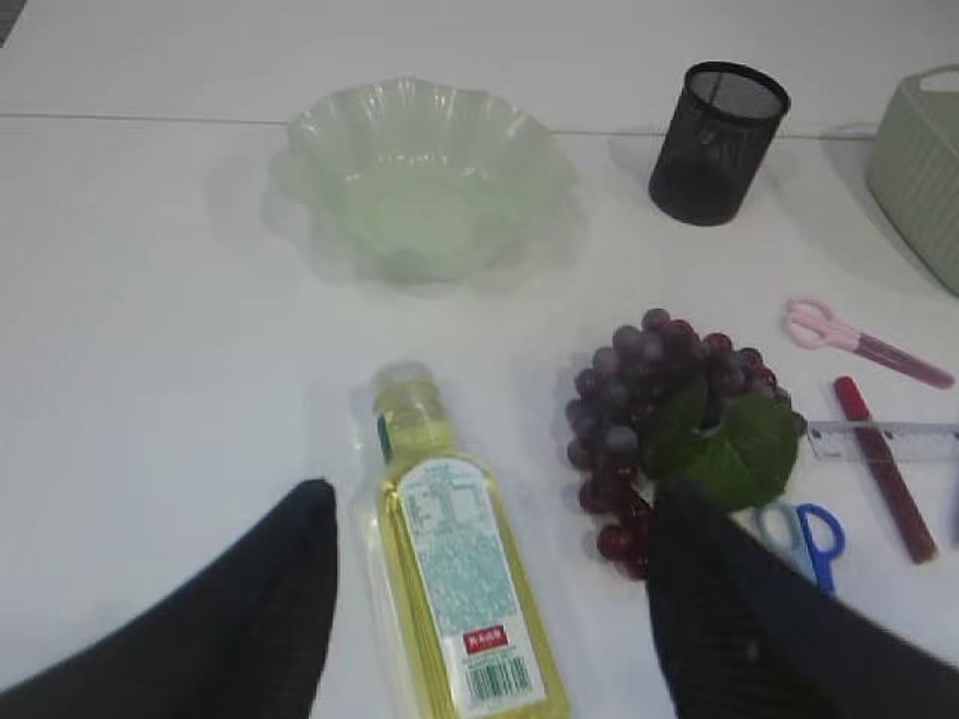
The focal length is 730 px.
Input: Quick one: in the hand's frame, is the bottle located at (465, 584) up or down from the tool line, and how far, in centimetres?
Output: 15.1 cm down.
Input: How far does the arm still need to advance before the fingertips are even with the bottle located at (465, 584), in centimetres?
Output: 16.9 cm forward.
